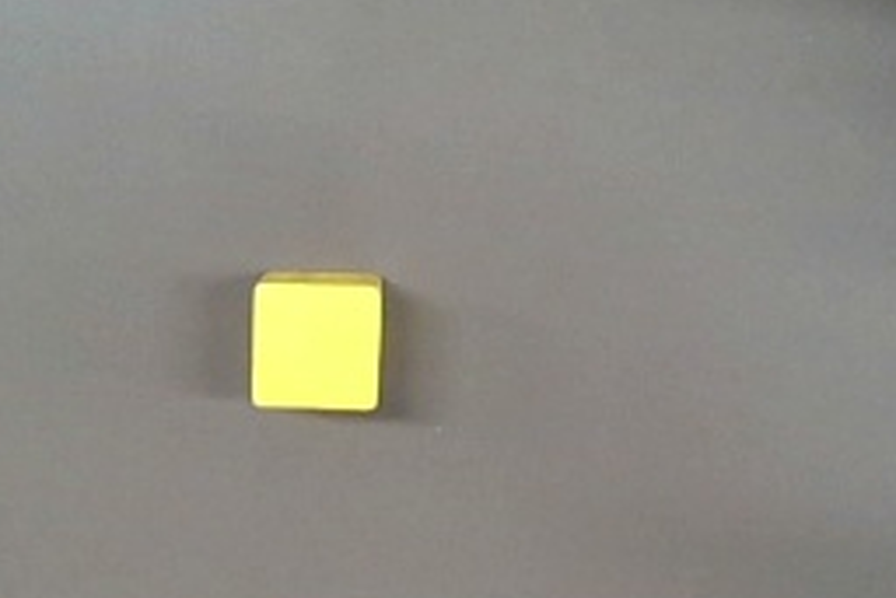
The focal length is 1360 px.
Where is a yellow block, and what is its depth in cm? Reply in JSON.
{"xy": [313, 344], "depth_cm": 53.0}
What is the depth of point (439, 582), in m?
0.60
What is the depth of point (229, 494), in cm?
59.8
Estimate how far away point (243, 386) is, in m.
0.59
